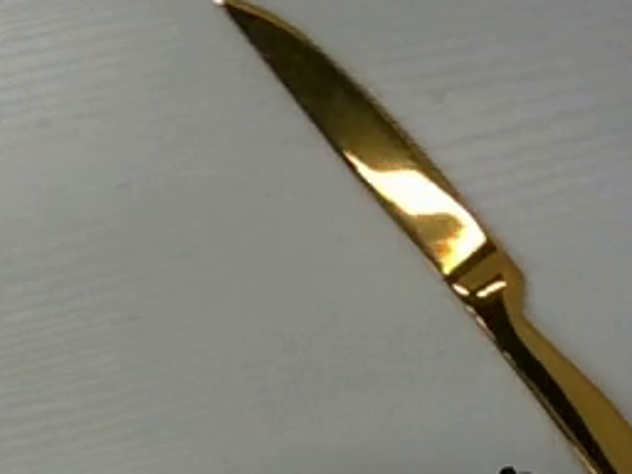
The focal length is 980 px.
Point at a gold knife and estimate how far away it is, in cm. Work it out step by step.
Position in the image: (361, 132)
Edges: (448, 282), (498, 242)
Size in pixels = √((498 - 448)² + (282 - 242)²) = 64 px
Physical size ≈ 1.8 cm
Depth = focal length × physical size / size in pixels = 980 × 1.8 / 64 = 27.6 cm
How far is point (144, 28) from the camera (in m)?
0.280
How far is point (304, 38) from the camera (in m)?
0.276
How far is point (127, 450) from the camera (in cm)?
30.0
